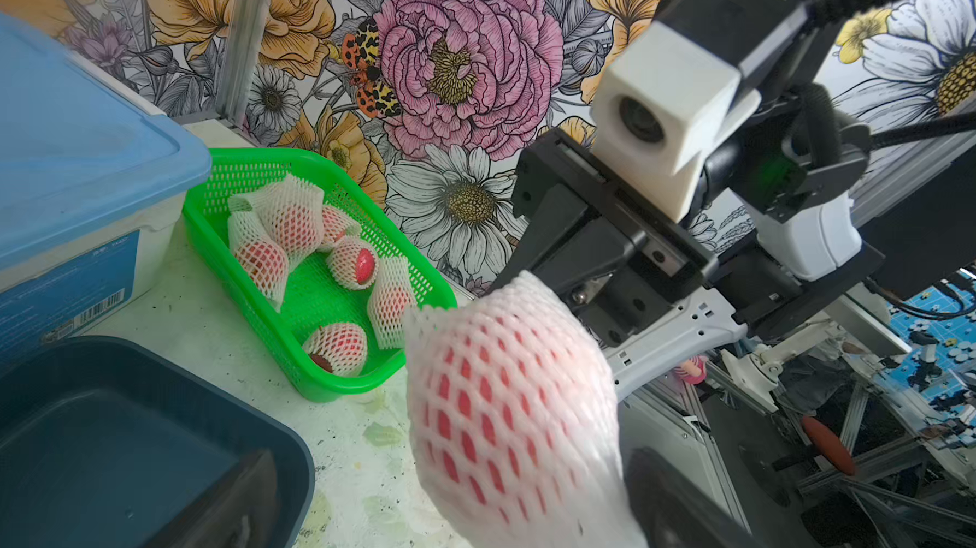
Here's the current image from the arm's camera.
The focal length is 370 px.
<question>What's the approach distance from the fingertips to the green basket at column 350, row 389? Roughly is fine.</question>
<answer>21 cm</answer>
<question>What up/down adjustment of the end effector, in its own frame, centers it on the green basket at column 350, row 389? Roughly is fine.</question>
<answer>down by 19 cm</answer>
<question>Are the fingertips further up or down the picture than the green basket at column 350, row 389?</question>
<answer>down</answer>
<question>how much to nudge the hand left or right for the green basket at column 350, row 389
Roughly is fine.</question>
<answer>left by 11 cm</answer>
